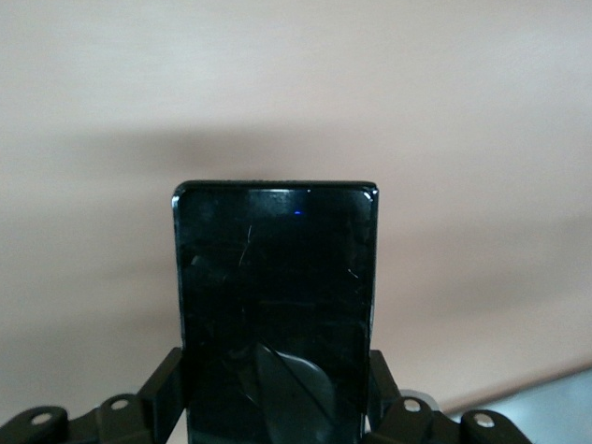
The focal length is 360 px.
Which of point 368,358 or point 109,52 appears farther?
point 109,52

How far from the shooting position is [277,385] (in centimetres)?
14.0

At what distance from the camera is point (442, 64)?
28.6 cm

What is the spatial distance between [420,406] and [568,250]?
0.379 m

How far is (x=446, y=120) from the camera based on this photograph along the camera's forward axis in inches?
11.87

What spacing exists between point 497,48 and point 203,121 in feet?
0.797

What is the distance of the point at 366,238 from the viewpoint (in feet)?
0.421

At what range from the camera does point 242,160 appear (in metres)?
0.270

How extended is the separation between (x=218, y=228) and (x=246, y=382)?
0.203 ft

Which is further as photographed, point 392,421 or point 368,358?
point 368,358

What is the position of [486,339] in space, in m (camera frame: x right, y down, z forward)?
(0.211, 0.130, 0.395)

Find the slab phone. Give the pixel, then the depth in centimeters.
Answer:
[275, 309], 13.4 centimeters

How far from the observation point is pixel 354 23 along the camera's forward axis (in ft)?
0.851

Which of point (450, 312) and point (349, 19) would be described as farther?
point (450, 312)

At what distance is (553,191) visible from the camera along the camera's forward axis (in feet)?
1.160

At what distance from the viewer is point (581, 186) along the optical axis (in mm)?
361

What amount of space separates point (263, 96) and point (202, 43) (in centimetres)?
5.2

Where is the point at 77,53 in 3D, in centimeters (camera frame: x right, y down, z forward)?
(-13.5, -10.4, 22.4)
